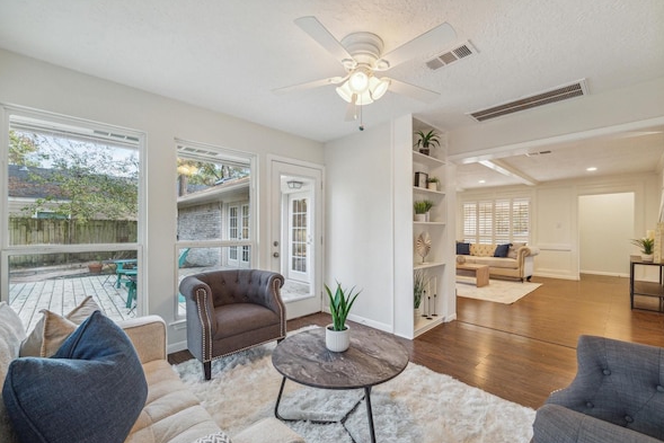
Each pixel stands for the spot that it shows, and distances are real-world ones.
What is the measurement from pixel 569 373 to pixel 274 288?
2705 millimetres

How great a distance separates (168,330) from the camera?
9.45ft

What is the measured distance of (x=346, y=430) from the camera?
1.71m

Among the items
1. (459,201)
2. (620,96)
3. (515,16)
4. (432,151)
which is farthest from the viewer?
(459,201)

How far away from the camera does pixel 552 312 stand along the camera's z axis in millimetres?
4120

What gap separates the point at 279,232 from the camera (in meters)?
3.77

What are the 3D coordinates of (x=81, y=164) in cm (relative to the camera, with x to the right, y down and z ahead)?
(-219, -50, 262)

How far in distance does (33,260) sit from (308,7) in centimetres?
278

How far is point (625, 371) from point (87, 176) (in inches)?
148

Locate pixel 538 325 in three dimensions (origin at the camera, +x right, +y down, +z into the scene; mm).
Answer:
(2662, 1338, 3587)

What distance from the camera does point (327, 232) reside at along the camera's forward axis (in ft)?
13.9

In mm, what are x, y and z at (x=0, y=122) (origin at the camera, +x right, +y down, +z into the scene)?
(-2420, -723, 2213)

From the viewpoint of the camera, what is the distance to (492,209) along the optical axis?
8368mm

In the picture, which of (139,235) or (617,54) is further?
(139,235)

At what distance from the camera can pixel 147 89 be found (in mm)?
2789

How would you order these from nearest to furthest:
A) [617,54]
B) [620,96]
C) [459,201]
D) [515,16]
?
[515,16] → [617,54] → [620,96] → [459,201]

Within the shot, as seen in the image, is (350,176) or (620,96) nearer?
(620,96)

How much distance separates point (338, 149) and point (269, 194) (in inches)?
47.4

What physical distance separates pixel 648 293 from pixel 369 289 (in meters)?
4.22

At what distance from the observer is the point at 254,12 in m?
1.78

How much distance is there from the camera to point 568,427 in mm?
754

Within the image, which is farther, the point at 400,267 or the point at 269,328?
the point at 400,267

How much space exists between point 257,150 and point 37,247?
217 cm
